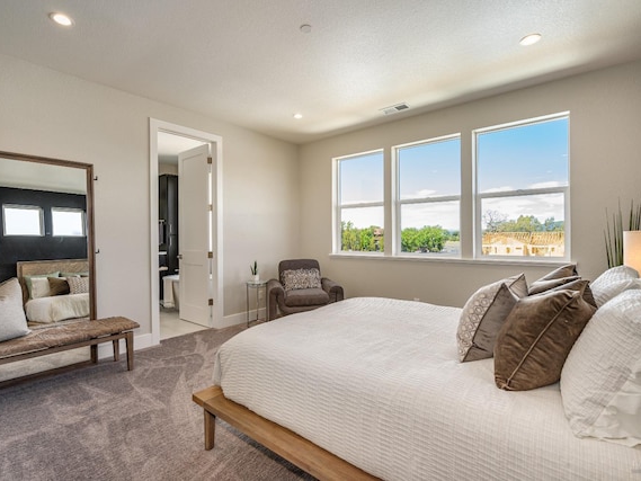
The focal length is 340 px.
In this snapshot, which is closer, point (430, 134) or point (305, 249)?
point (430, 134)

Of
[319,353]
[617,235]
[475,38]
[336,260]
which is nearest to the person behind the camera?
[319,353]

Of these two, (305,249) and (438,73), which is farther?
(305,249)

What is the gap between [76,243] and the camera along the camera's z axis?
10.2ft

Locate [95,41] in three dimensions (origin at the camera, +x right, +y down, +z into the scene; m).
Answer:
(-1.75, -1.54, 2.55)

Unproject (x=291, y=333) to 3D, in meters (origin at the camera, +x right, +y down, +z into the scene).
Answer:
(-0.17, 0.53, 1.88)

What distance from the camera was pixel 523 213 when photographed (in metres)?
3.71

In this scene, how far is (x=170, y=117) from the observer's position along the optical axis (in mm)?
3831

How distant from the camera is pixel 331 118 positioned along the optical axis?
4377 millimetres

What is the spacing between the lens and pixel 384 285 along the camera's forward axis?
4.60 m

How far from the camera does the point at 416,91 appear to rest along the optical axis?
358 cm

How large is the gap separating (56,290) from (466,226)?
4.29m

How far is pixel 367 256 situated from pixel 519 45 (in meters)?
2.87

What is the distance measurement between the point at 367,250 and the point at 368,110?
75.5 inches

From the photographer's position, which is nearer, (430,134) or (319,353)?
(319,353)

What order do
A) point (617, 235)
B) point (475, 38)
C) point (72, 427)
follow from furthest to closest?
point (617, 235) > point (475, 38) > point (72, 427)

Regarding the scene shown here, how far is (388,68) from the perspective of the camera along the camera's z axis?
10.0 ft

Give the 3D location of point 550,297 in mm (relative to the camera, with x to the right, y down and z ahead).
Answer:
(821, 206, 1228)

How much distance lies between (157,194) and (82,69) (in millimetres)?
1315

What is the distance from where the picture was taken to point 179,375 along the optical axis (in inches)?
113

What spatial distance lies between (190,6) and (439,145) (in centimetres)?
315

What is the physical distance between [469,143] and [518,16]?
65.3 inches

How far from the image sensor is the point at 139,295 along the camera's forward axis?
11.8 feet
